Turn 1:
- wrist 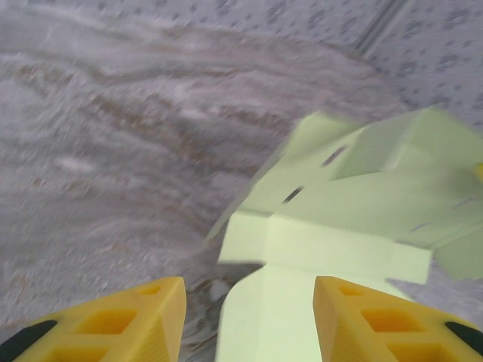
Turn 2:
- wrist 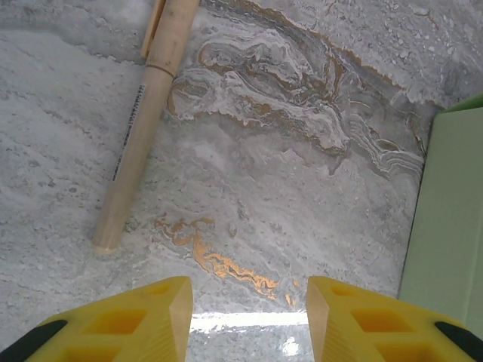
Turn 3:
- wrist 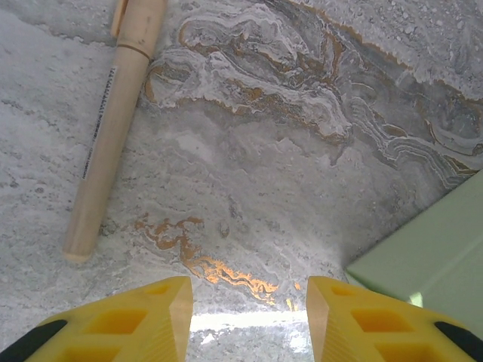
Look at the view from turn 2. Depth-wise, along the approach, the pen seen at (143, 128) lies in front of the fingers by 50 mm.
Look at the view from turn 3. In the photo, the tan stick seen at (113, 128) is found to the left of the gripper.
